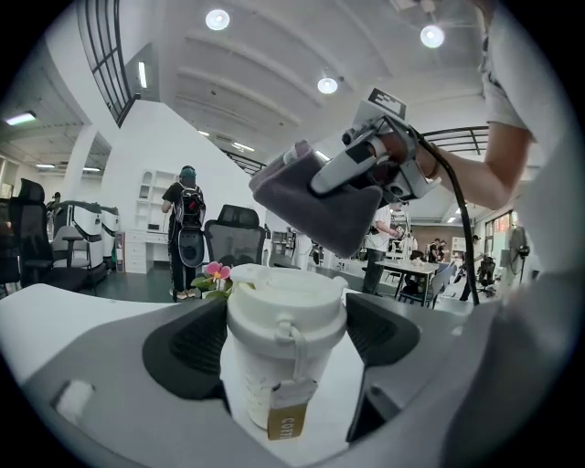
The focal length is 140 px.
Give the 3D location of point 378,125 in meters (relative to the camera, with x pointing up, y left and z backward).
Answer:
(0.127, -0.109, -0.124)

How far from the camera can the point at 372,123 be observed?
0.427 ft

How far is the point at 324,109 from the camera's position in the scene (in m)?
4.504

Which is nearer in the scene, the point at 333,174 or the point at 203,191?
the point at 333,174

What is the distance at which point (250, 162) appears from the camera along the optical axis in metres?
5.211

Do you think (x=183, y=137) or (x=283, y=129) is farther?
(x=283, y=129)

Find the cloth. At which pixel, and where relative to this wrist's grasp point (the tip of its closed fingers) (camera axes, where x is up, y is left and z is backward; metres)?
[318,199], offset (0.087, -0.024, -0.034)

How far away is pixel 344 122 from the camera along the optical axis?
434.4 centimetres

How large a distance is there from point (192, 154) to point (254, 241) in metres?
2.792

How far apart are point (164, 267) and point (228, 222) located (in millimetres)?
2417

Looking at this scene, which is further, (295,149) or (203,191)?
(203,191)

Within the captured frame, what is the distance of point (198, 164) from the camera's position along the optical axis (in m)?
2.512

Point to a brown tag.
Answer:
(282, 415)

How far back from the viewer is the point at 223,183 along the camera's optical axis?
292.3 centimetres

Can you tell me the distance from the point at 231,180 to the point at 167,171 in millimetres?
1422

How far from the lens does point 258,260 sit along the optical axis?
115.3cm

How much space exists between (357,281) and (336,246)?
358.9cm

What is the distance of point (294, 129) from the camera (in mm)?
5852

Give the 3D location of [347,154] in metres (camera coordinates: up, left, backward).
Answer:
(0.081, -0.063, -0.129)
